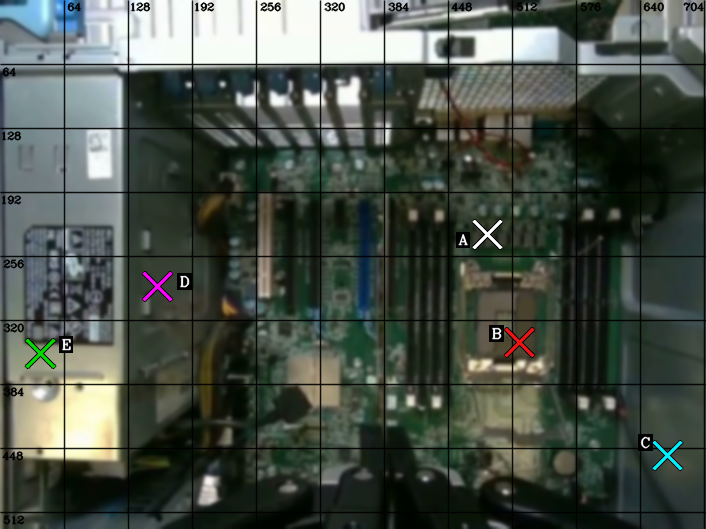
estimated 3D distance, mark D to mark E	7.0 cm
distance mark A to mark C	19.6 cm
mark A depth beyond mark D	8.9 cm
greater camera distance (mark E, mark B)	Mark B
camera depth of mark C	30.5 cm
